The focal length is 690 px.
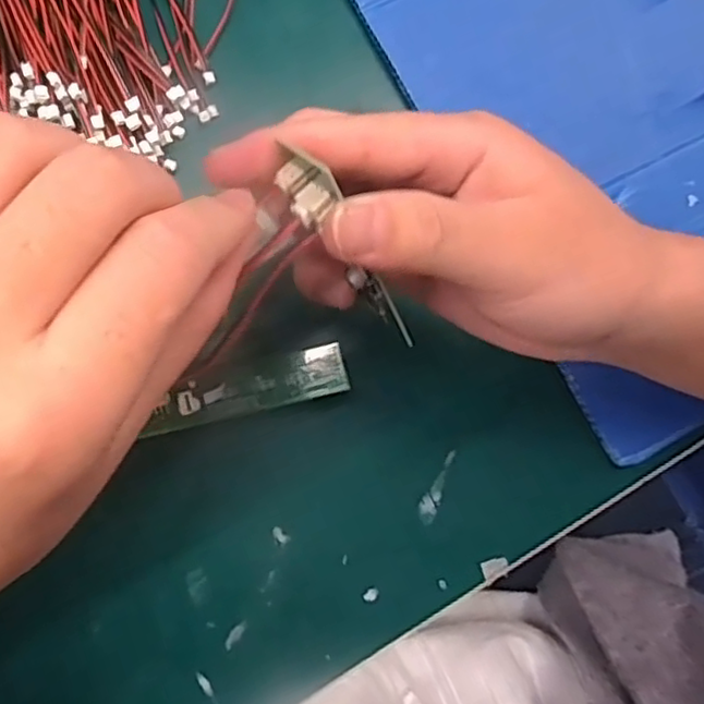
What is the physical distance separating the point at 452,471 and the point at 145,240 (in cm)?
19.6

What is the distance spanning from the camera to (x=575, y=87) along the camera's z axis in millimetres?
312

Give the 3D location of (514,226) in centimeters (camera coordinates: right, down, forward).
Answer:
(4.1, -3.5, 19.0)

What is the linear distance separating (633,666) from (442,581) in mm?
138

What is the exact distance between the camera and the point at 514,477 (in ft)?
0.985

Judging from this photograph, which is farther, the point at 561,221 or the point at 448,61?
the point at 448,61

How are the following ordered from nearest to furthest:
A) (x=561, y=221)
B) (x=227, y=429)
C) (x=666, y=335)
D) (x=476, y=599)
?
1. (x=561, y=221)
2. (x=666, y=335)
3. (x=227, y=429)
4. (x=476, y=599)

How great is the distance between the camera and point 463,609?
1.520 feet

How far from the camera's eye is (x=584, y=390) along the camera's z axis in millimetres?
303

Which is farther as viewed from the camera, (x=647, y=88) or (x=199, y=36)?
(x=647, y=88)

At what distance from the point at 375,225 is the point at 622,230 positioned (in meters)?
0.084

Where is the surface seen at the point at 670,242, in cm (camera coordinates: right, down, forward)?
(9.2, -3.5, 22.3)

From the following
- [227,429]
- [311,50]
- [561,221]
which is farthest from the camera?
[311,50]

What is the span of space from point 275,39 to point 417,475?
0.194 meters

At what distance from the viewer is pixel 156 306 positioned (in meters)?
0.122

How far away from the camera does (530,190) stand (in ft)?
0.642

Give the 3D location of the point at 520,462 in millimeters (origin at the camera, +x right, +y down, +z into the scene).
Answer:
(63, 41, 301)

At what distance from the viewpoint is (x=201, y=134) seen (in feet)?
0.919

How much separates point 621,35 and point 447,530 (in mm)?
229

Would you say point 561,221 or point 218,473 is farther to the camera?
point 218,473

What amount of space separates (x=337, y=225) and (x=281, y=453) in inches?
5.17

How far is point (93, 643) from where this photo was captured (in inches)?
10.18

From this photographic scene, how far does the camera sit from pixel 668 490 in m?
0.816
